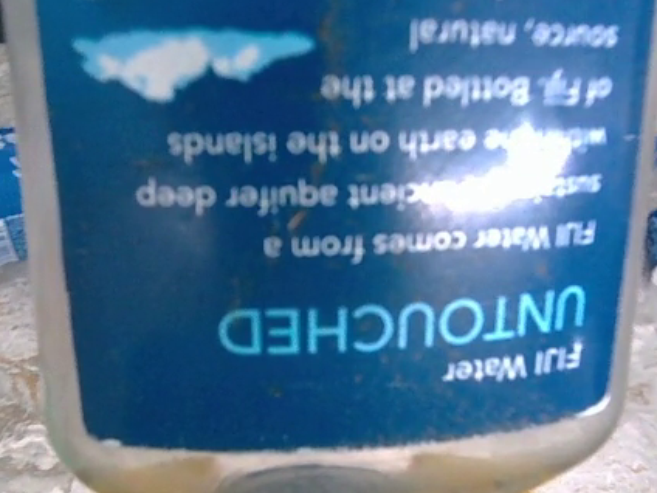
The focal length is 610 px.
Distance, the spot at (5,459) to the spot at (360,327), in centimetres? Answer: Looks like 29.1 centimetres.
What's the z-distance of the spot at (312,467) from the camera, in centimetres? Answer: Looks like 4.9 centimetres.
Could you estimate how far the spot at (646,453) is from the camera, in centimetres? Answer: I'd estimate 38.8 centimetres.
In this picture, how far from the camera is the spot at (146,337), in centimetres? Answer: Its depth is about 4.7 centimetres.
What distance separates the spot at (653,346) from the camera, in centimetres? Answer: Looks like 41.9 centimetres.
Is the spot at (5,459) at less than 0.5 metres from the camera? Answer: Yes
